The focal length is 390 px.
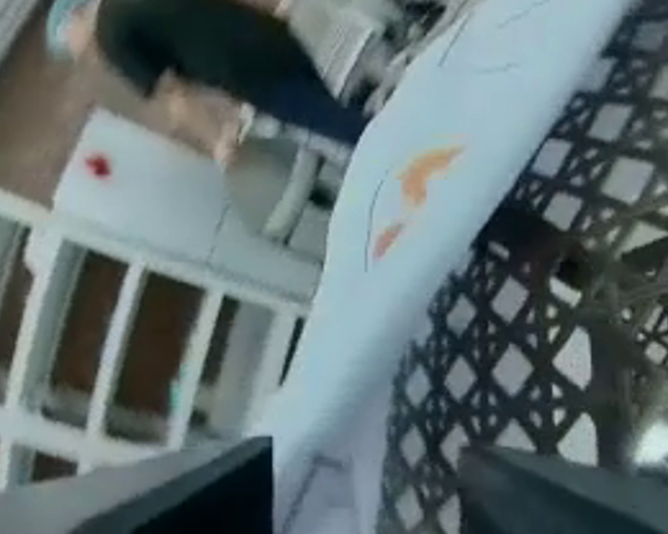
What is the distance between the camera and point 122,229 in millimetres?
1873

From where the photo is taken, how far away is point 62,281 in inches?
77.70

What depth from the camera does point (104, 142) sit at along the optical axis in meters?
1.832

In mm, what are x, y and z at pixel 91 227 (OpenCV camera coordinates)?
(-1233, -198, 1812)

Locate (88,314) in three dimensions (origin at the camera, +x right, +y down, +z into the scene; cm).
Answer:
(-155.8, 30.2, 226.2)

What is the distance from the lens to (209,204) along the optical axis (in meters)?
2.048

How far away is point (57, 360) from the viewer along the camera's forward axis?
2171mm

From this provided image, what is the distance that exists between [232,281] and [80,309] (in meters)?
1.108

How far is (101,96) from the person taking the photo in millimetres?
2331

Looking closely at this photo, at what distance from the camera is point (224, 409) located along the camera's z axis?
2547 mm

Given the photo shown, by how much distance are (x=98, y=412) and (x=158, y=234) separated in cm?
95.6

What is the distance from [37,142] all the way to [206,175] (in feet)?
4.287

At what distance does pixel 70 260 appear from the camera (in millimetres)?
2008

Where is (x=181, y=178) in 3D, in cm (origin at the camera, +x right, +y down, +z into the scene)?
(-81.8, -47.0, 198.8)

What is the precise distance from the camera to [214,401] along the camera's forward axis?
2.530m

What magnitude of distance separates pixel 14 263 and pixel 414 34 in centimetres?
287.4

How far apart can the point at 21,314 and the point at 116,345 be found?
3.061 ft
